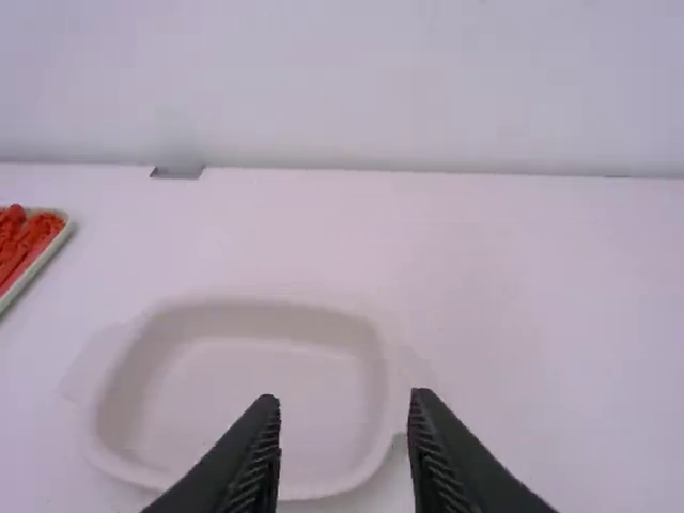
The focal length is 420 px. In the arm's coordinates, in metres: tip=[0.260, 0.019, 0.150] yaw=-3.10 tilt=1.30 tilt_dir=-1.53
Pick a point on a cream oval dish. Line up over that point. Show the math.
Cream oval dish: pixel (230, 390)
Going straight down, the gripper lands: below the picture
Offset right in the picture: about -0.084 m
Offset up in the picture: about 0.120 m
Picture right, in the arm's axes = (cos(yaw), sin(yaw)) = (cos(-3.10), sin(-3.10)) = (-0.999, -0.042)
Picture up, in the arm's axes = (-sin(yaw), cos(yaw)) = (0.042, -0.999)
Move = offset right * picture right + offset up * picture up = -0.084 * (-0.999, -0.042) + 0.120 * (0.042, -0.999) = (0.089, -0.116) m
Target = tip + move = (0.260, 0.019) + (0.089, -0.116) = (0.349, -0.097) m
Distance to move = sqrt(0.089^2 + (-0.116)^2) = 0.146 m
Already lined up (within 0.02 m)? 0.146 >= 0.02, so no
